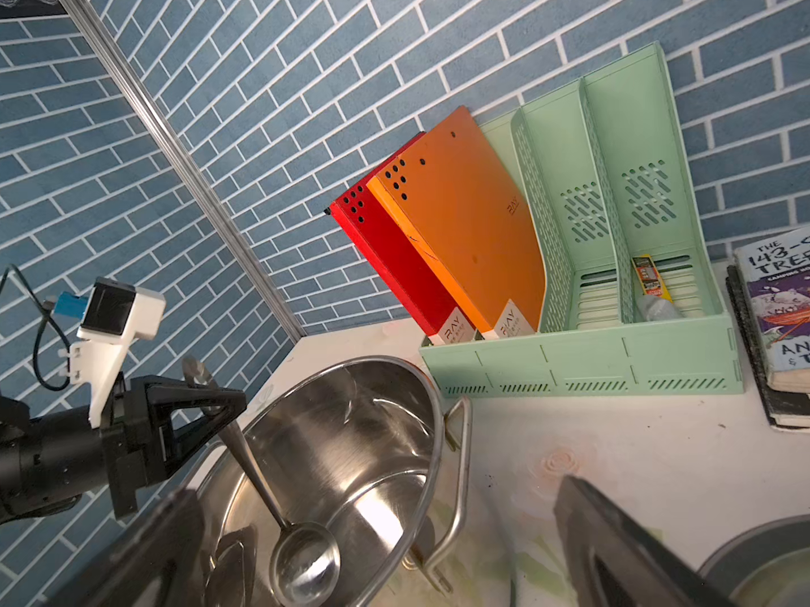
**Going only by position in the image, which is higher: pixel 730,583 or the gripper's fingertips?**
The gripper's fingertips

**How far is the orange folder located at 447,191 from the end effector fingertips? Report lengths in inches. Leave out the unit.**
16.0

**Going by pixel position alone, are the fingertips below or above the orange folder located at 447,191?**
Below

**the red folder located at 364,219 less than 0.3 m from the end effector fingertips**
No

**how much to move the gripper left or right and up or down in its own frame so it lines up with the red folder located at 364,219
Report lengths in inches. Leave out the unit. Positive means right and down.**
(-0.3, 2.3)

